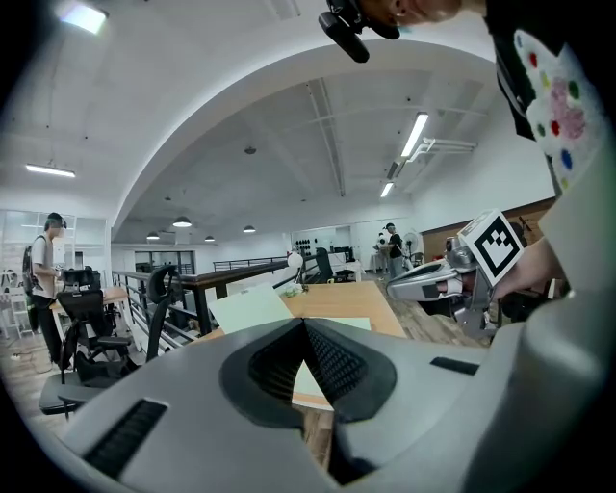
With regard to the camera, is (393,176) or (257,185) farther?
(257,185)

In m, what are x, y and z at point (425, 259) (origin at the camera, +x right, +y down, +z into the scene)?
(4.670, 0.524, 4.669)

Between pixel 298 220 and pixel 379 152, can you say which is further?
pixel 298 220

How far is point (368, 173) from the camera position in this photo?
167.61 inches

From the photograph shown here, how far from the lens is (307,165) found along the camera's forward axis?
381.3 cm

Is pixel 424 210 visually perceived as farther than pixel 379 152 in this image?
Yes

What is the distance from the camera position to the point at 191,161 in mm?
2676

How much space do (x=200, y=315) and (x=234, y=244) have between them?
5.751 metres

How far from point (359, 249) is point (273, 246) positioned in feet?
11.040

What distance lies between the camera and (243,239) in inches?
228.05

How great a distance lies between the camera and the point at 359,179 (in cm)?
462.1

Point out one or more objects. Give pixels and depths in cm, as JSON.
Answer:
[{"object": "lid", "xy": [252, 310], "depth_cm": 47.5}]

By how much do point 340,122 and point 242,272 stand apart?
10.338 feet

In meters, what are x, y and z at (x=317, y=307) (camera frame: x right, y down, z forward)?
(0.068, 0.369, 0.825)

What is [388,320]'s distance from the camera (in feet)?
1.804

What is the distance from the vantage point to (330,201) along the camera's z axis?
18.421 feet

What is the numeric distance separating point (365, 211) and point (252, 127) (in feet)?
15.394

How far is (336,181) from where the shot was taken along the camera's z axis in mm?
4705
